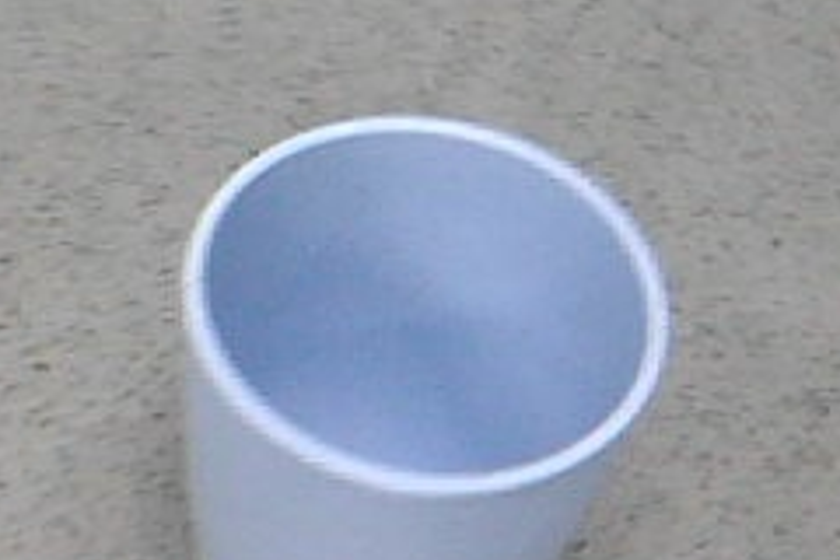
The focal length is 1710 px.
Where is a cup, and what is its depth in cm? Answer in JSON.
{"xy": [425, 313], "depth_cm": 32.9}
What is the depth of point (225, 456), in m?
0.275
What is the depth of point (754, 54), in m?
0.481
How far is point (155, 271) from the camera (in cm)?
41.8
